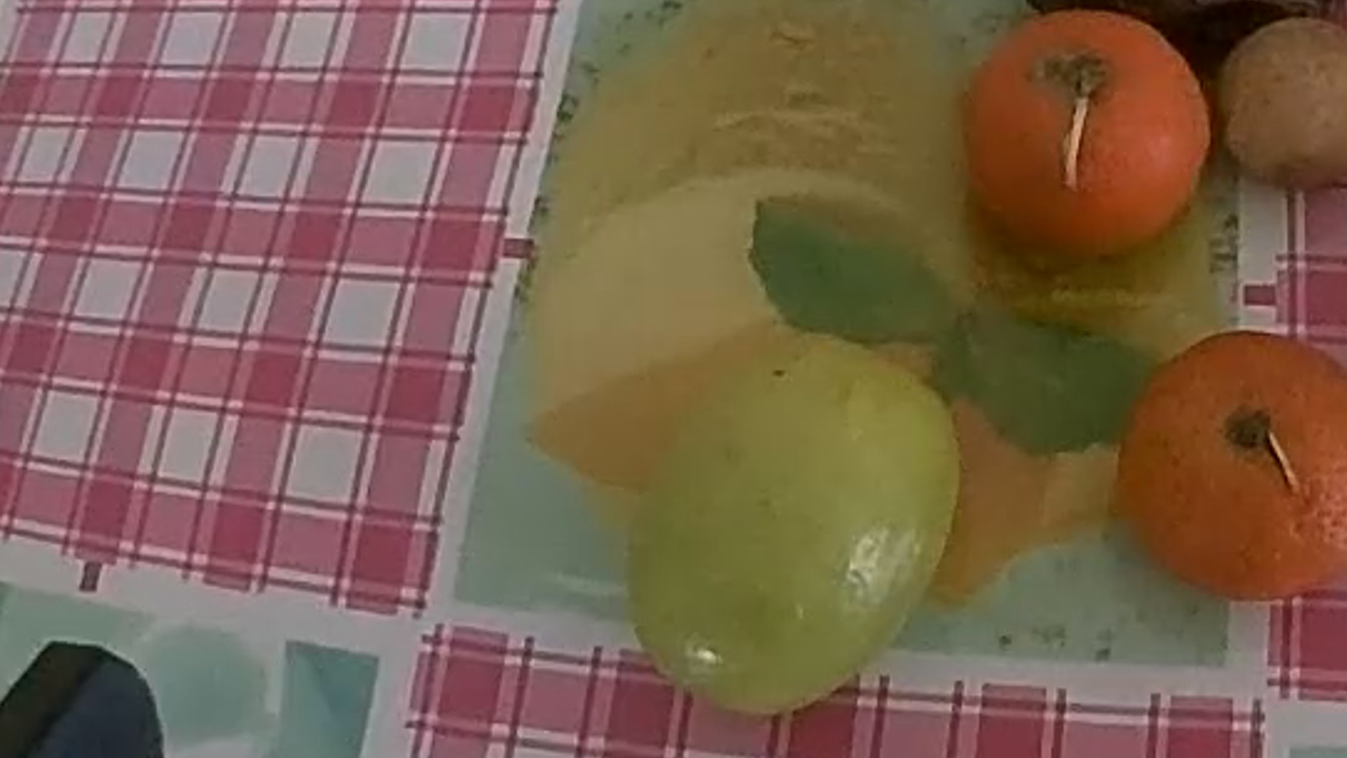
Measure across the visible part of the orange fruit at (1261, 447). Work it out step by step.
True size ≈ 3.4 cm
Edges: (1198, 584), (1309, 345)
Apparent size = sqrt((1309 - 1198)^2 + (584 - 345)^2) = 264 px
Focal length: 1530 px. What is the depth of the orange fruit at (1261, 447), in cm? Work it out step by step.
Depth = focal length * true size / apparent size = 1530 * 3.4 / 264 = 19.7 cm
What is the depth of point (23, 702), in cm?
8.8
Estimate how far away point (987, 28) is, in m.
0.253
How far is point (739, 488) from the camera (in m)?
0.188
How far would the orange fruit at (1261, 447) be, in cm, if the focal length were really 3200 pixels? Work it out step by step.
Depth = focal length * true size / apparent size = 3200 * 3.4 / 264 = 41.2 cm
